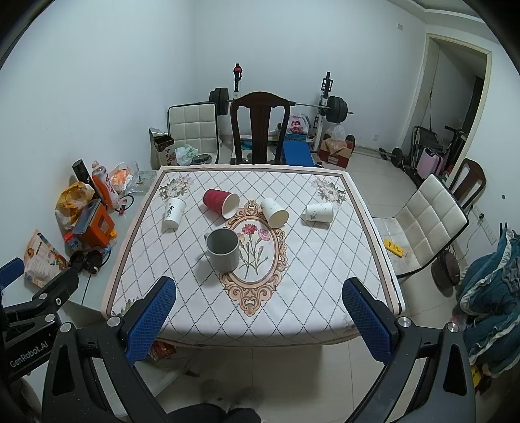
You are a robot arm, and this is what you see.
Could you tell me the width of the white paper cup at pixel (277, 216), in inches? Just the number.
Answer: 2.4
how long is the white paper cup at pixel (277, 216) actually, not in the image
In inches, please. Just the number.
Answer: 4.2
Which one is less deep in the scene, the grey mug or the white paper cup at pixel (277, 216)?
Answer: grey mug
